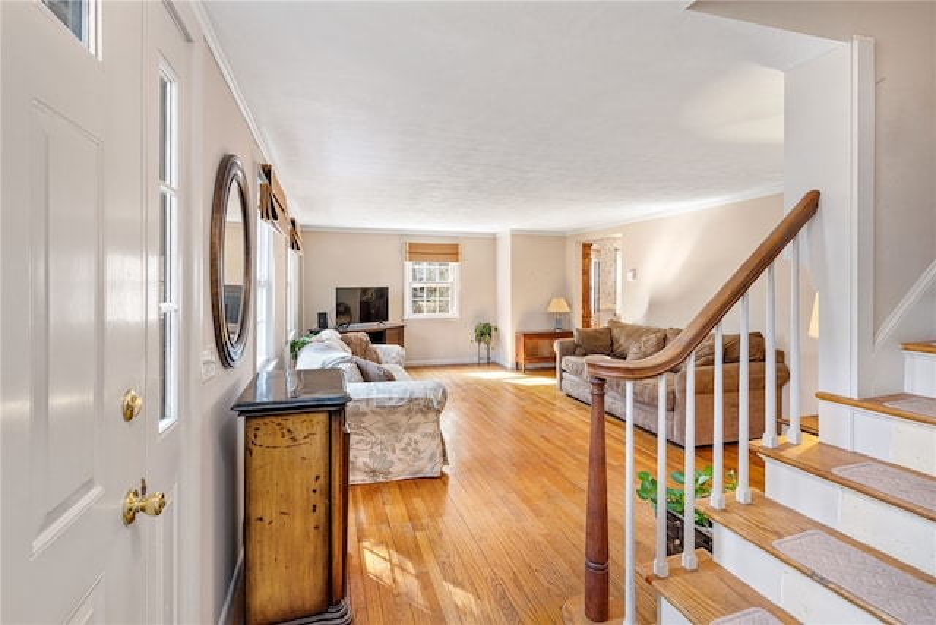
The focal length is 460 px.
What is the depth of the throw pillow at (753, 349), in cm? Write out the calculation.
Opposite edges: (723, 346), (765, 346)
Actual span ≈ 37.6 cm
Span in pixels = 765 - 723 = 42 px
Distance from the camera = focal length · actual span / span in pixels = 460 · 37.6 / 42 = 411.8 cm
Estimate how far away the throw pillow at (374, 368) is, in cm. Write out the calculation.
Opposite edges: (356, 367), (395, 378)
Actual span ≈ 32.5 cm
Span in pixels = √((395 - 356)² + (378 - 367)²) = 41 px
Distance from the camera = focal length · actual span / span in pixels = 460 · 32.5 / 41 = 364.6 cm
